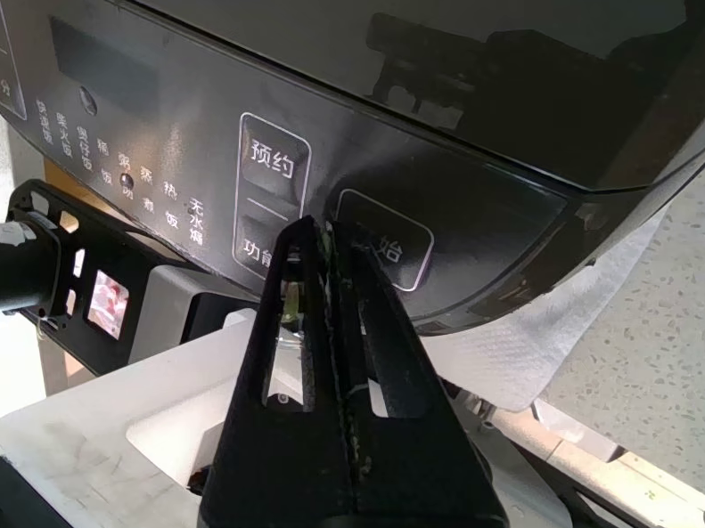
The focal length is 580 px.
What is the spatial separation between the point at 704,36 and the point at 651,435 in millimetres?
315

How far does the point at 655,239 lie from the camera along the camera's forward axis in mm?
300

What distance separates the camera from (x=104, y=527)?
22.8cm

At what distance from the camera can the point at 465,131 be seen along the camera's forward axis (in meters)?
0.103

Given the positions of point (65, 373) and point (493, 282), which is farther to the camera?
point (65, 373)

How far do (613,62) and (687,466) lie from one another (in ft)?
1.062

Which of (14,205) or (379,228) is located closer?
(379,228)

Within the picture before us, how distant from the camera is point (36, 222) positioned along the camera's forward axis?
54.6 cm

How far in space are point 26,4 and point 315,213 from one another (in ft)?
0.354

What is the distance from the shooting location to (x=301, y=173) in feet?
0.417

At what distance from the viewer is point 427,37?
0.097 metres

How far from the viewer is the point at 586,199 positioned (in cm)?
9.9

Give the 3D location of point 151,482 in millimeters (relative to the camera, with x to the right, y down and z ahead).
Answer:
(-95, 103, 260)

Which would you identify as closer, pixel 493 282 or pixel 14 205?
pixel 493 282

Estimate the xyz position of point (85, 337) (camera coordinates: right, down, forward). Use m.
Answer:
(-0.281, 0.077, 0.571)

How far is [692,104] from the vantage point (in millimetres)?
87

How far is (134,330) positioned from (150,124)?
42.1 cm
